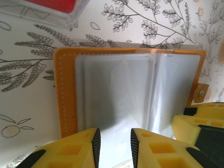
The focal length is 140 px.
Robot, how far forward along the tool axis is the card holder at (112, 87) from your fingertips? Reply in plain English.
The approach depth from the fingertips to the card holder at (112, 87) is about 2 centimetres.
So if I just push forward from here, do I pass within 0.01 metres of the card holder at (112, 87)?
No.
